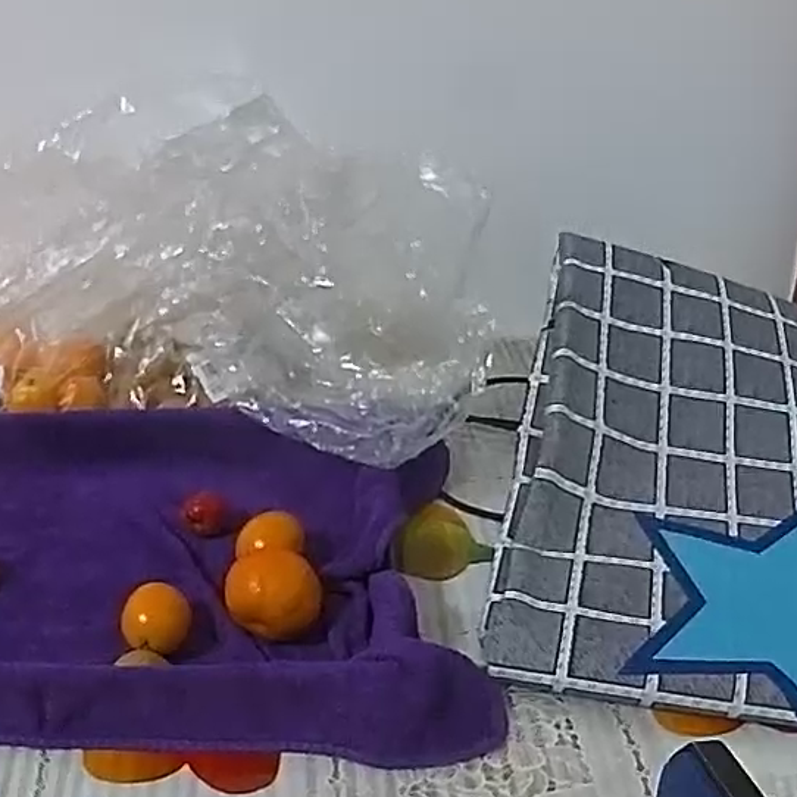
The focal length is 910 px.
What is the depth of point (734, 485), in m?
0.46
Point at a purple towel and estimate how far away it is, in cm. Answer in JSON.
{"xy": [71, 503], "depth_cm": 50.5}
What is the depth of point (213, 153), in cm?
58.8
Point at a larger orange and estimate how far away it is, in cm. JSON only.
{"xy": [268, 590], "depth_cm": 39.4}
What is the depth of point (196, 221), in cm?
56.9
